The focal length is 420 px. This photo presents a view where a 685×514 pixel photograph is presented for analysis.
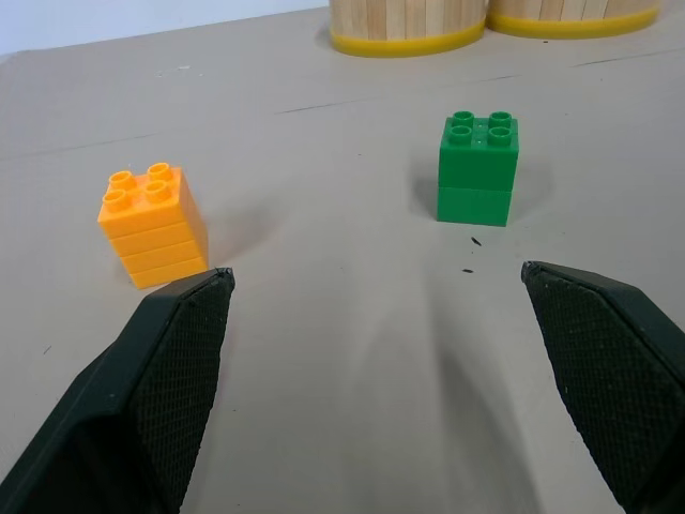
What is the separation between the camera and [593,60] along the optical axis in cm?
32.3

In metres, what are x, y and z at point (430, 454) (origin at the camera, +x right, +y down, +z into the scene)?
(0.024, 0.054, 0.115)

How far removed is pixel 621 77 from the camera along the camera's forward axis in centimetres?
29.3

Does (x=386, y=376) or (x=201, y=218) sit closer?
(x=386, y=376)

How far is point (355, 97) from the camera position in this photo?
1.025 ft

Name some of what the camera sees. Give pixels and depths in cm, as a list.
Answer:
- orange-yellow cube (151,225): 15.9 cm
- green cube (477,167): 16.8 cm

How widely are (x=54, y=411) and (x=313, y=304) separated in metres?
0.108

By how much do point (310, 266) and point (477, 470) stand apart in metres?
0.098

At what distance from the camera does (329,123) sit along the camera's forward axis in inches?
11.01

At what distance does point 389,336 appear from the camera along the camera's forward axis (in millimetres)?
146

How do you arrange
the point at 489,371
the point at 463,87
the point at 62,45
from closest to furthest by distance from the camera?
the point at 489,371
the point at 463,87
the point at 62,45

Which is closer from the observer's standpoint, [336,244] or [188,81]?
[336,244]

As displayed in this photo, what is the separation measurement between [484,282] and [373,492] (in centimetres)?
8.8

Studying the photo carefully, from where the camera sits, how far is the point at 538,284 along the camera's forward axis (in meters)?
0.095

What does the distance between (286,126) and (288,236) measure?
11.8 cm

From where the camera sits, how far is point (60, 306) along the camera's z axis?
0.174 metres

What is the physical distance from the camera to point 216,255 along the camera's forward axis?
0.187 m

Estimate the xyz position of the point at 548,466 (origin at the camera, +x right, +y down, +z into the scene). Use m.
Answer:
(0.054, 0.054, 0.109)
